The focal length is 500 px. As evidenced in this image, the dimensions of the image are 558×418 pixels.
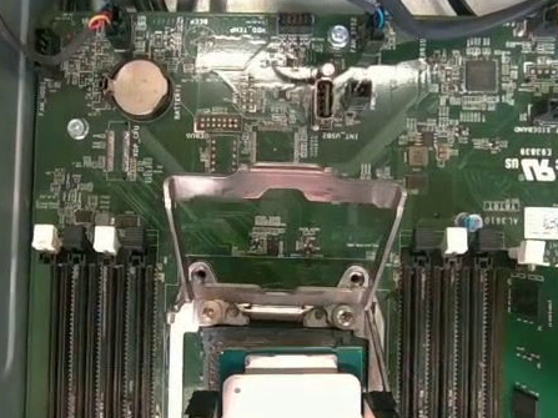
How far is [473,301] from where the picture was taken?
17.4cm

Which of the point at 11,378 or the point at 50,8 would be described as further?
the point at 50,8

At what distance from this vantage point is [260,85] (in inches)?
7.10

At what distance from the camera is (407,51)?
0.597ft

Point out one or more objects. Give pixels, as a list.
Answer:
- cpu cover (282, 176)

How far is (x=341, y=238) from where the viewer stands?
0.178 m

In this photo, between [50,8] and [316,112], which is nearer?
[316,112]

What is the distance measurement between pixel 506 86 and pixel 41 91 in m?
0.169

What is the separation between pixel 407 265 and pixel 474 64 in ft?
0.252

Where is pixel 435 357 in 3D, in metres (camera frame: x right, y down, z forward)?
(0.054, 0.052, 0.174)

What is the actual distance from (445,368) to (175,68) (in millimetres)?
144

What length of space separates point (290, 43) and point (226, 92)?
0.030m

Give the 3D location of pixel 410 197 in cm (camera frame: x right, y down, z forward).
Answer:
(4.7, -0.4, 17.9)

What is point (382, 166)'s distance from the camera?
0.589 ft

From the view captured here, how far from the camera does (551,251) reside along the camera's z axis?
0.179 m

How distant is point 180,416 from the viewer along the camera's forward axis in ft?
0.566

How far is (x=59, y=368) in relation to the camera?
0.565 feet
